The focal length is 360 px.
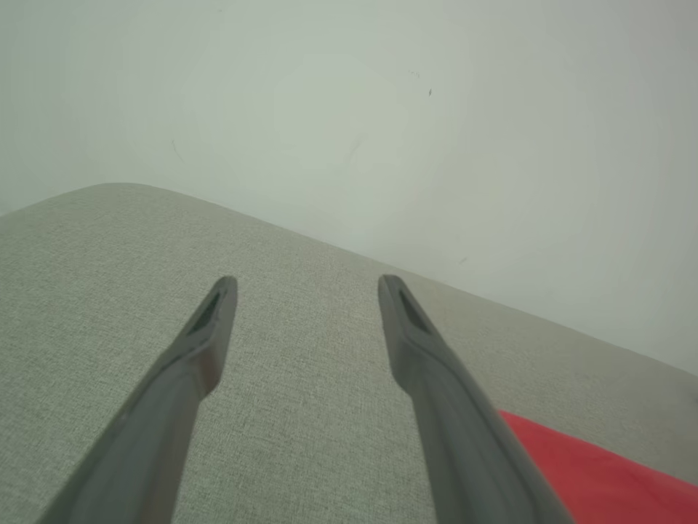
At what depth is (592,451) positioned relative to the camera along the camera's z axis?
295 mm

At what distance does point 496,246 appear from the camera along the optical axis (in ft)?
2.27

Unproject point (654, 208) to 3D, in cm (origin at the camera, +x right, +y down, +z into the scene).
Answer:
(52.7, -9.2, 65.9)

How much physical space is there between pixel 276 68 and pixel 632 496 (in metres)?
0.67

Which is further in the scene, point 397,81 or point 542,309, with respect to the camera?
point 542,309

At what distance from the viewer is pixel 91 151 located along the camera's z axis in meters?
0.62

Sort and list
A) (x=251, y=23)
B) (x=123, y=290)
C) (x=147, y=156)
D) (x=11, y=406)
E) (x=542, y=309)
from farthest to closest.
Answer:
(x=542, y=309)
(x=147, y=156)
(x=251, y=23)
(x=123, y=290)
(x=11, y=406)

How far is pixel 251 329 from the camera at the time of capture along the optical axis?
28.1 cm

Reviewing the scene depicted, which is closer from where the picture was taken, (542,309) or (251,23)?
(251,23)

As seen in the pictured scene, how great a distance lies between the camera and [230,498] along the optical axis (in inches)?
6.98

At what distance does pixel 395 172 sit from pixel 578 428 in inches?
18.00

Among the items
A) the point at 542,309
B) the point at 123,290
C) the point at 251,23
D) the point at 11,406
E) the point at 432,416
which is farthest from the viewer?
the point at 542,309

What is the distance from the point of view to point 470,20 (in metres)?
0.56

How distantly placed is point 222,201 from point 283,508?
580 mm

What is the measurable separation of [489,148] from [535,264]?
0.24 metres

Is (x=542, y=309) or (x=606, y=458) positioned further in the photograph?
(x=542, y=309)

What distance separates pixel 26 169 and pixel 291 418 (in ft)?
2.63

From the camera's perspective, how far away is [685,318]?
0.74 m

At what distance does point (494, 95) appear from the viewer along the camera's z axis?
59.4 centimetres

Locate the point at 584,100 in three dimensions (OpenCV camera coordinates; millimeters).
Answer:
(368, -254, 596)

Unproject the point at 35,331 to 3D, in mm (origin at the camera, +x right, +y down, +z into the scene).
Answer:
(-216, 48, 212)

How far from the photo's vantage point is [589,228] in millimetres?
675

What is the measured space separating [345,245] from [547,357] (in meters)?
0.39
